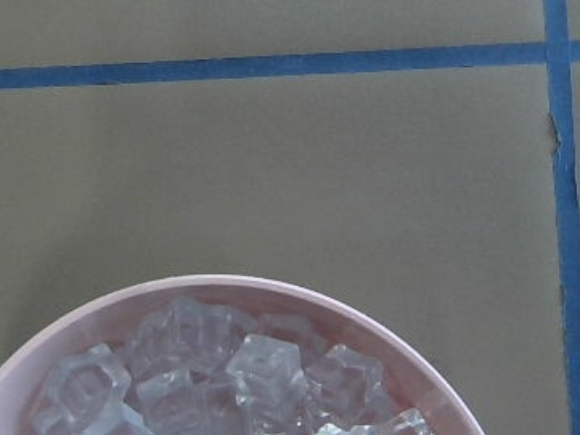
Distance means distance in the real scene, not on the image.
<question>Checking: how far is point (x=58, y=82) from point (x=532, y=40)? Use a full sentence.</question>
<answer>Point (x=58, y=82) and point (x=532, y=40) sit about 228 mm from each other.</answer>
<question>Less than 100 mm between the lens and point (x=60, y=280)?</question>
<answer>no</answer>
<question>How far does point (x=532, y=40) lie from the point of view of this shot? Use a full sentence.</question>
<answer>The estimated depth of point (x=532, y=40) from the camera is 352 mm.</answer>
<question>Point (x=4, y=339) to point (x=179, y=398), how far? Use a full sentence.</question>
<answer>Taking depth into account, point (x=4, y=339) and point (x=179, y=398) are 112 mm apart.</answer>
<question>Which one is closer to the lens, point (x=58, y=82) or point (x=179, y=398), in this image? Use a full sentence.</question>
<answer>Comparing how far point (x=58, y=82) and point (x=179, y=398) are from the camera, the nearer is point (x=179, y=398).</answer>
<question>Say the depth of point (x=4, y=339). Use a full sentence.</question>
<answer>In camera coordinates, point (x=4, y=339) has a depth of 354 mm.</answer>
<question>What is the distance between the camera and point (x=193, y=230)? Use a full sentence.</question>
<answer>The estimated depth of point (x=193, y=230) from the camera is 354 mm.</answer>
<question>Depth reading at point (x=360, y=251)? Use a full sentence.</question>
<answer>The range from the camera to point (x=360, y=251) is 351 mm.</answer>
